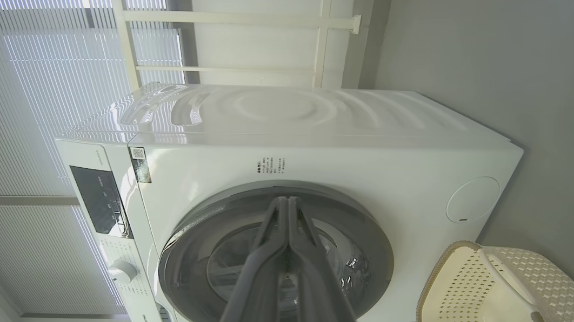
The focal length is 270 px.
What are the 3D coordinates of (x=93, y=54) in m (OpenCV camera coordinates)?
(-0.870, -0.478, 1.131)

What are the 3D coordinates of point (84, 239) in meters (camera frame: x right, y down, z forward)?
(-1.291, 0.503, 1.603)

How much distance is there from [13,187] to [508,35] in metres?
2.244

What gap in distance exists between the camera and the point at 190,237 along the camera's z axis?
448 millimetres

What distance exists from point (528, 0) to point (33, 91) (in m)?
1.801

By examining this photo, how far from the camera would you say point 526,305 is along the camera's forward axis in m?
0.331

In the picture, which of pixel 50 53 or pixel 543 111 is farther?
pixel 50 53

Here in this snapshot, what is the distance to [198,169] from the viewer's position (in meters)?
0.429

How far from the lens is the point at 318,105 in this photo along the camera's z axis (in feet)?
2.050

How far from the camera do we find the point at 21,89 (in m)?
1.172

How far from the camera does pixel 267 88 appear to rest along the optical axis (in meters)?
0.726

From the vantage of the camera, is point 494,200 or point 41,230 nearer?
point 494,200

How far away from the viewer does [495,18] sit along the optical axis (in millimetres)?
530

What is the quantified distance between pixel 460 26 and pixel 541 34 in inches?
8.93

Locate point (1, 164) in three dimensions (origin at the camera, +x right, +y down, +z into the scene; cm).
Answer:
(-157.7, 1.8, 134.2)

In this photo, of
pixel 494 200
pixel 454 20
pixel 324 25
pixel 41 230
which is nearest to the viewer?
pixel 494 200

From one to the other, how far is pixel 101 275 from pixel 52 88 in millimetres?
1287

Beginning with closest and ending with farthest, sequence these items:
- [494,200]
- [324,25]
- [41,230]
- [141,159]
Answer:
[141,159] < [494,200] < [324,25] < [41,230]

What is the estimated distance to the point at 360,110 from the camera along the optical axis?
23.82 inches

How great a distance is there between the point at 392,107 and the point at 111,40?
3.917 ft

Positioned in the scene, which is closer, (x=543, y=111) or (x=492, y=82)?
(x=543, y=111)

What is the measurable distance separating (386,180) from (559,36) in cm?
35.4

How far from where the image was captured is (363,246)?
0.483m
